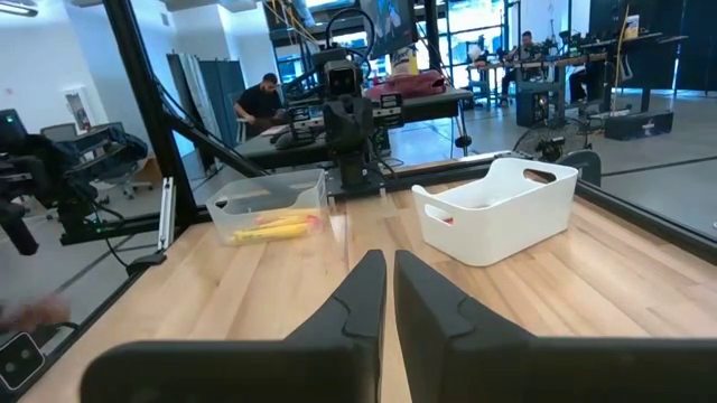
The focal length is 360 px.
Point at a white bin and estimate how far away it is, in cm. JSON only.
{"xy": [496, 214], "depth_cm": 41.7}
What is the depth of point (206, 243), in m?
0.653
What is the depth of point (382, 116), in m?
0.600
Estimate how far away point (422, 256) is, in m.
0.489
